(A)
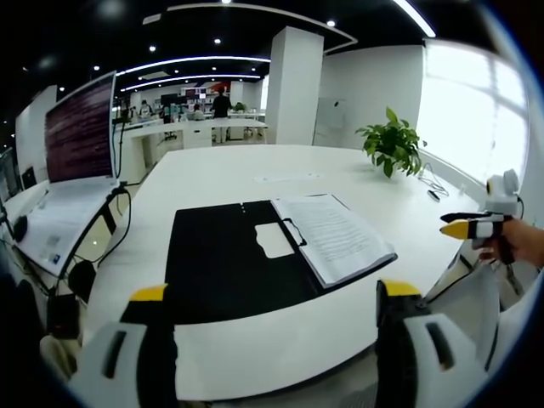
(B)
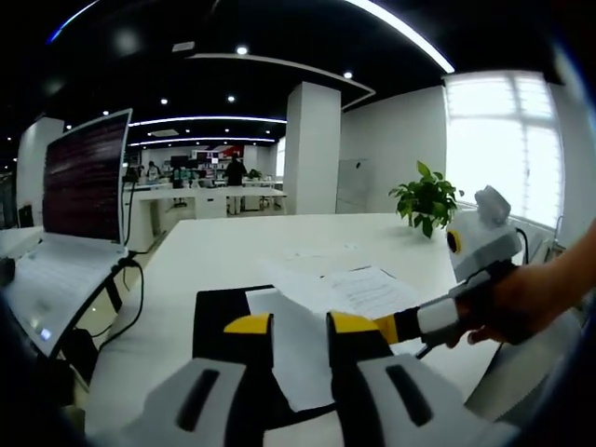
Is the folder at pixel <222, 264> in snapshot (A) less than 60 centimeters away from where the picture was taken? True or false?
True.

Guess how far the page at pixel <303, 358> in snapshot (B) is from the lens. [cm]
Approximately 24 centimeters.

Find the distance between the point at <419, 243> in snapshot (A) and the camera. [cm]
Approximately 38 centimeters.

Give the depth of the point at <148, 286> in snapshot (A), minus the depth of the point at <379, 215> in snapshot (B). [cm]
-118 centimeters.

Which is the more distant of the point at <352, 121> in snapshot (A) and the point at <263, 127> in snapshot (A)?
The point at <352, 121> in snapshot (A).

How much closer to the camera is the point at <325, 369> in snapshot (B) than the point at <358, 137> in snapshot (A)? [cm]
252 centimeters.

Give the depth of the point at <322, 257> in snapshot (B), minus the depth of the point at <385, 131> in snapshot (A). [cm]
-15 centimeters.

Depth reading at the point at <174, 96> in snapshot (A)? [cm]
Approximately 403 centimeters.

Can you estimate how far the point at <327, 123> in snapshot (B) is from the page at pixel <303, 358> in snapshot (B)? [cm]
Approximately 320 centimeters.

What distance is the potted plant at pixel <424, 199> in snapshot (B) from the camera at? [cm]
Approximately 80 centimeters.

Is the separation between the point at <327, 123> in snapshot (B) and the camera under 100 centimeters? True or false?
False.

